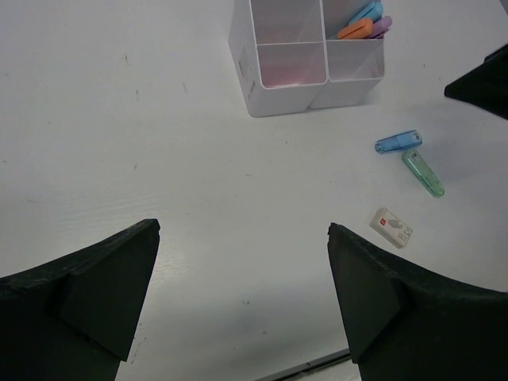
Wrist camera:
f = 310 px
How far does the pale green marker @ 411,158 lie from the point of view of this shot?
approximately 0.475 m
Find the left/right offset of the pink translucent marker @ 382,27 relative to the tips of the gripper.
0.171 m to the right
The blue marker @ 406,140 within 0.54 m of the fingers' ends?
yes
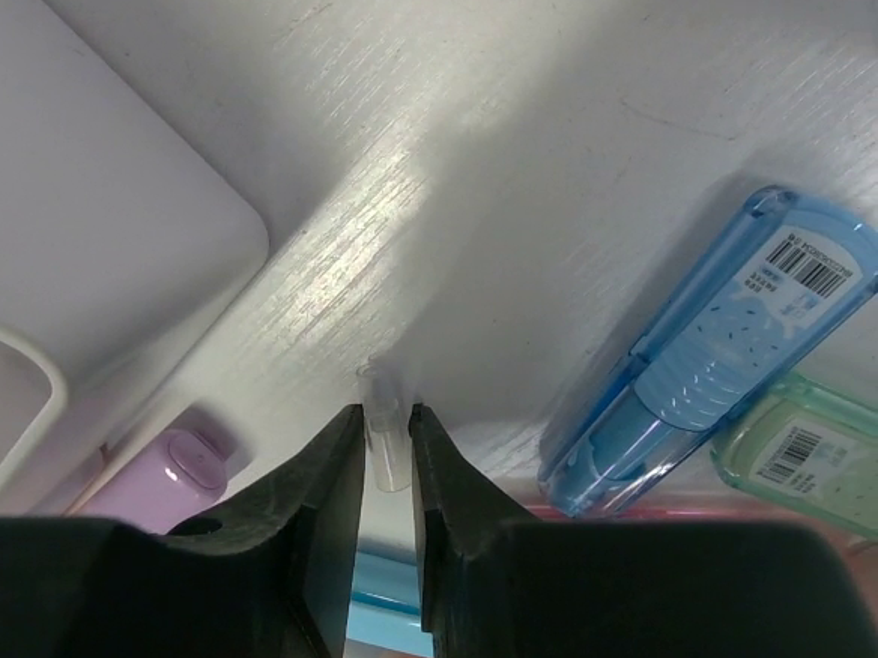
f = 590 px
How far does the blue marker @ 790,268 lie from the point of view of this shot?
approximately 0.102 m
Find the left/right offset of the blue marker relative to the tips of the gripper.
0.072 m to the right
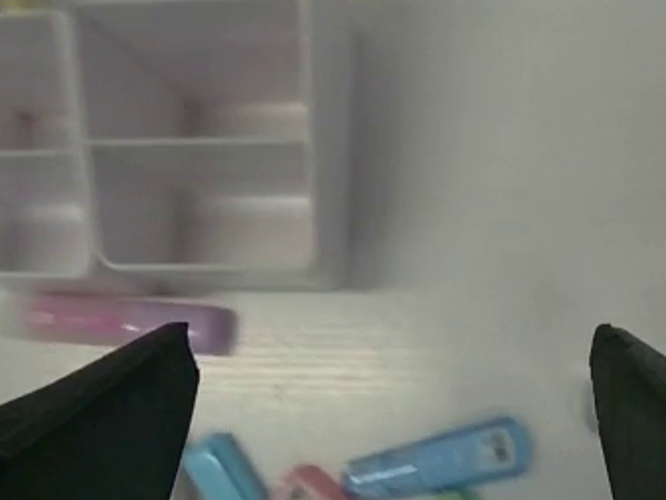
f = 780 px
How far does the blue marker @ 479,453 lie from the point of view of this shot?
approximately 0.344 m
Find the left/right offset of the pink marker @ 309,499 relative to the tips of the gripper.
0.045 m to the left
